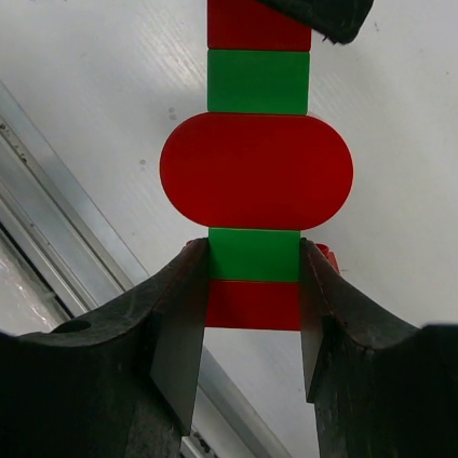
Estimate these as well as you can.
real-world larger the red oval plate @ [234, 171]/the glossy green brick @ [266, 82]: the red oval plate
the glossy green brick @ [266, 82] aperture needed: 18 millimetres
